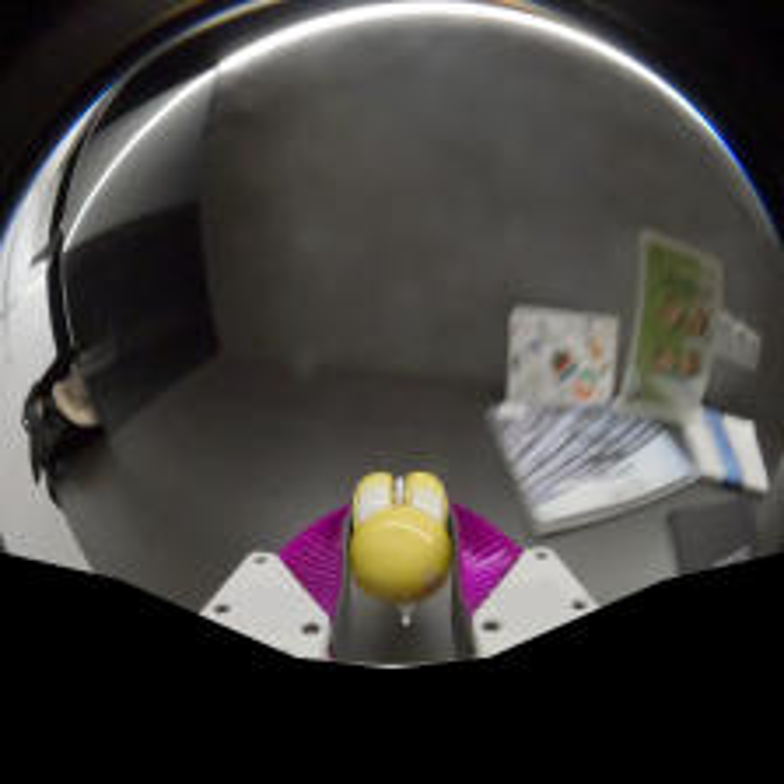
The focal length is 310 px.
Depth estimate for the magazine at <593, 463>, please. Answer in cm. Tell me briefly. I'd estimate 32.5 centimetres.
